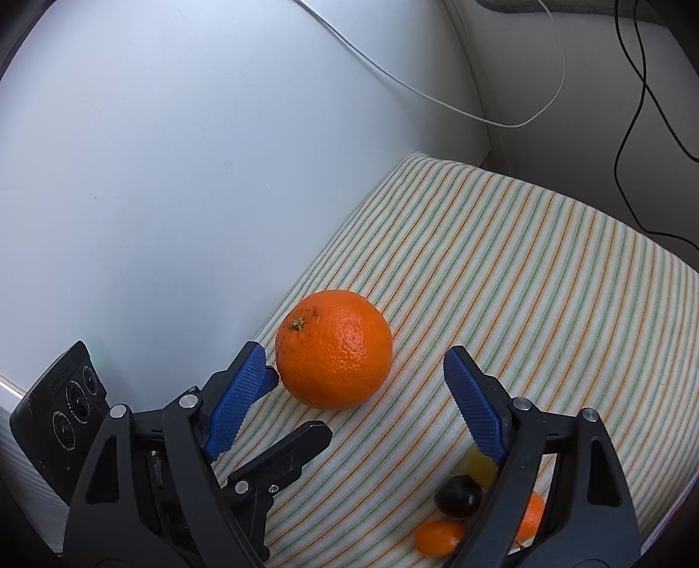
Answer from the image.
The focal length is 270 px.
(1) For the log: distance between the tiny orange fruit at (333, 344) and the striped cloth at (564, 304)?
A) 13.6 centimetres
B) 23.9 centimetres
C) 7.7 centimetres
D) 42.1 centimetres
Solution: A) 13.6 centimetres
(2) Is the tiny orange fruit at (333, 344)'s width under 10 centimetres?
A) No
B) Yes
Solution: B) Yes
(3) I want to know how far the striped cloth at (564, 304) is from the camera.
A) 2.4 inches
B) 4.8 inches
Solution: B) 4.8 inches
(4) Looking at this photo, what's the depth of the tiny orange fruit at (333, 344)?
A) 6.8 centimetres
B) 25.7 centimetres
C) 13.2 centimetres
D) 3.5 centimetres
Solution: C) 13.2 centimetres
